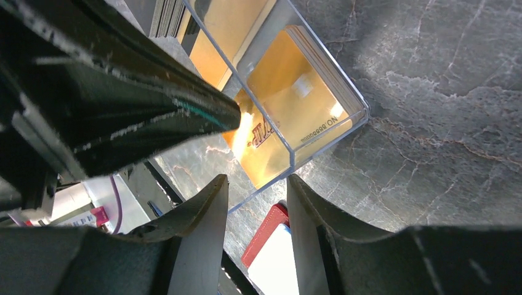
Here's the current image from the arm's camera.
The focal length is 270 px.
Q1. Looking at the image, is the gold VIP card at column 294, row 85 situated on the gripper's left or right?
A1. Right.

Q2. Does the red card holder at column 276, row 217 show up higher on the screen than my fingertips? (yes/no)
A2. No.

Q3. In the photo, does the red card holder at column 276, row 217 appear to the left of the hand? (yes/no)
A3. No.

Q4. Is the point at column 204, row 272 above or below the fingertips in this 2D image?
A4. Below.

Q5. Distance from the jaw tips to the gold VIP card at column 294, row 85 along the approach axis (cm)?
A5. Approx. 2.6cm.

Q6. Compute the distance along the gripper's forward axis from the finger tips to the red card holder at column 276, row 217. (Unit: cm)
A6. Approx. 0.5cm.

